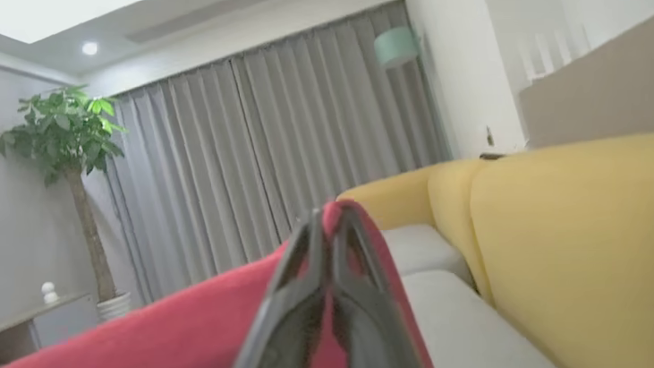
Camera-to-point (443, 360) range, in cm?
around 82 centimeters
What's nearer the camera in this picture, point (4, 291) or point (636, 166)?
point (636, 166)
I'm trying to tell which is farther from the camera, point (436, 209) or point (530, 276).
point (436, 209)
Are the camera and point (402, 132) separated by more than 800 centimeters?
no
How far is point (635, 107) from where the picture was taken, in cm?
around 94 centimeters
